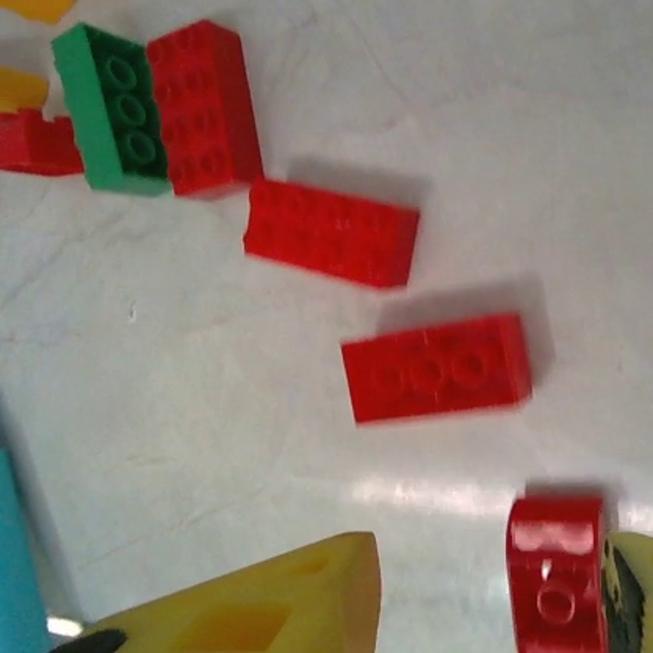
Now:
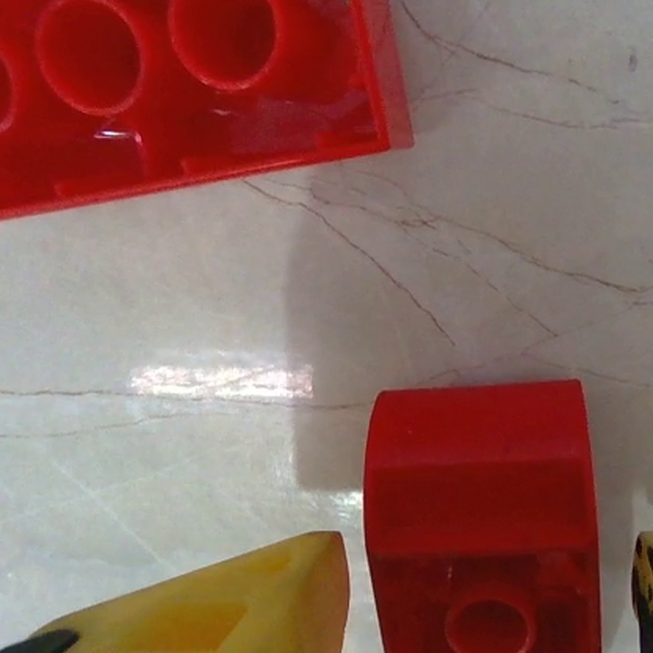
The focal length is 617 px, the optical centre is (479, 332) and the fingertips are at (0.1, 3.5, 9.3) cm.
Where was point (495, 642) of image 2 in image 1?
[558, 611]
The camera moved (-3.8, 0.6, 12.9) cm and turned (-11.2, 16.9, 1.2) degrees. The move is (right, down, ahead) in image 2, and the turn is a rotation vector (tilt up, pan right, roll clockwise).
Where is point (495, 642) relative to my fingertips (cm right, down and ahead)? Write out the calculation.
Match in image 1: (558, 611)
Lens distortion: small
Corrected for the turn = (558, 611) rotated by (11.2, -16.9, -1.2) degrees = (379, 477)
Shift in y = 477 - 642 = -165 px
Pixels from centre = 477 - 332 = 145 px
Depth = (focal length · move down - pixels from centre · move ahead) / shift = (617 · 0.6 - 145 · 12.9) / (-165) = (370.2 - 1870.5) / (-165) = -1500.3 / (-165) = 9.1 cm
Right of the camera = (x - centre x) · depth / focal length = (495 - 479) · 9.1 / 617 = 0.2 cm
Down from the camera = (y - centre y) · depth / focal length = (642 - 332) · 9.1 / 617 = 4.6 cm
From the fingertips = (right, down, depth) - fingertips = (0.2, 4.6, 9.1) - (0.1, 3.5, 9.3) = (0.1, 1.1, -0.2) cm
Between the fingers? yes
